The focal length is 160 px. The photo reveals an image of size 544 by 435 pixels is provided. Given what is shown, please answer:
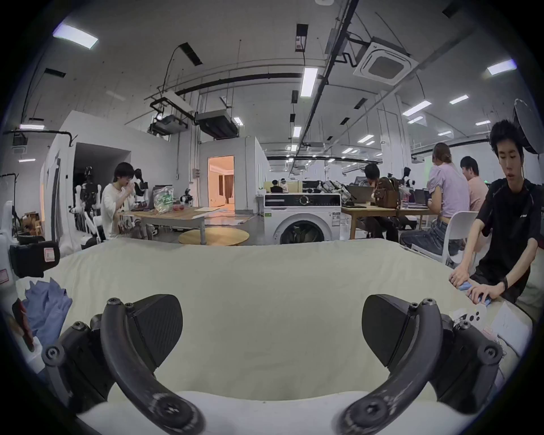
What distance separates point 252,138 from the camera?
5748mm

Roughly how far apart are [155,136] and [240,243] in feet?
17.543

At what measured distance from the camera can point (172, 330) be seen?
0.070 m

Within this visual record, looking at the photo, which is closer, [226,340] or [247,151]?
[226,340]

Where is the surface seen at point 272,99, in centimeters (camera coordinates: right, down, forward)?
(4.3, -512.7, 580.6)

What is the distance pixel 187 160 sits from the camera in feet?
17.183

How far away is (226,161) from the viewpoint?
6.179 meters

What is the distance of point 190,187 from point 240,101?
425.6cm

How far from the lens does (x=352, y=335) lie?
24.2 centimetres

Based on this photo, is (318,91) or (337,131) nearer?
(318,91)

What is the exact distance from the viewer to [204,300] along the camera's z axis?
14.96 inches

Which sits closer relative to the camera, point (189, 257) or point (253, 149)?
point (189, 257)

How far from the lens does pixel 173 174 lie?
204.66 inches

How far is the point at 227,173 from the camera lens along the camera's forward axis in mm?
6410

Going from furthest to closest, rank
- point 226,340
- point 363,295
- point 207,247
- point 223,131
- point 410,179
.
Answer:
point 223,131, point 410,179, point 207,247, point 363,295, point 226,340

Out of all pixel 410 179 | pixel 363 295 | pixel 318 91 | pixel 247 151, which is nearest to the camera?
pixel 363 295

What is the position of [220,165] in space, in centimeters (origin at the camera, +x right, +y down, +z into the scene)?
(-215.3, -218.6, 631.3)

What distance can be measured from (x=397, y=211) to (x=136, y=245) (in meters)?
1.886

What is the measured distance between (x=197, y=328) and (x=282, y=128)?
861.2 centimetres

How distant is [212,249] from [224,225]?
3622 mm

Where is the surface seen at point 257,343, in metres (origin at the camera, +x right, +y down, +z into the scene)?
(-0.027, 0.241, 0.246)

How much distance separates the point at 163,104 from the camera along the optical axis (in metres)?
3.552

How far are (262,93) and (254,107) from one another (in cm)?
93.4
